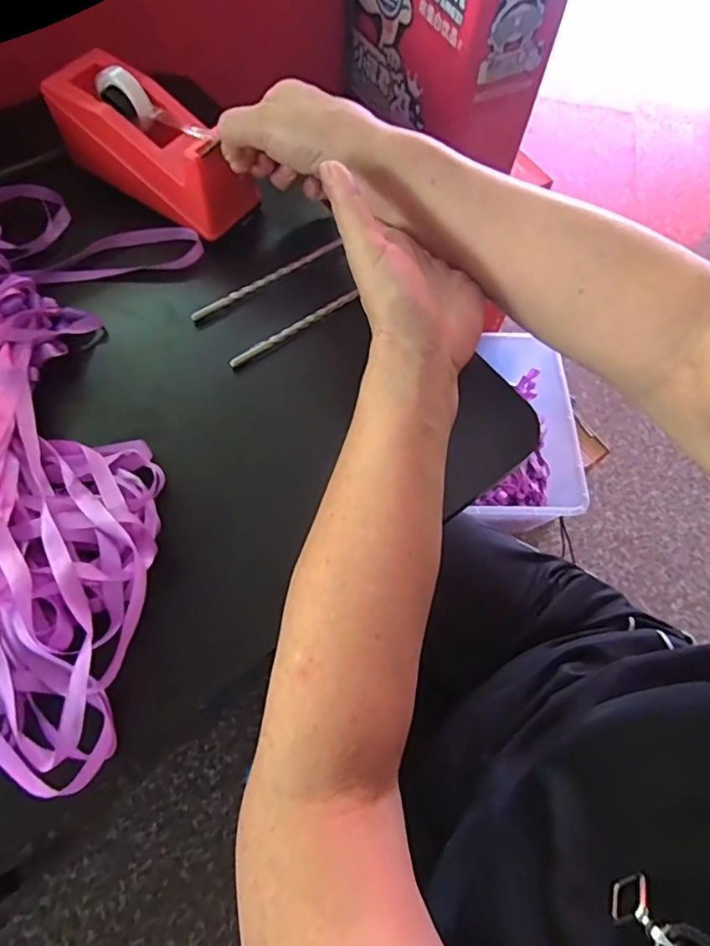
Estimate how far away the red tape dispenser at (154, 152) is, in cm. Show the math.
Opposite edges: (57, 71), (232, 228)
True size ≈ 17.5 cm
Size in pixels = sqrt((232 - 57)^2 + (228 - 71)^2) = 235 px
Focal length ≈ 530 px
Depth = focal length * true size / size in pixels = 530 * 17.5 / 235 = 39.5 cm
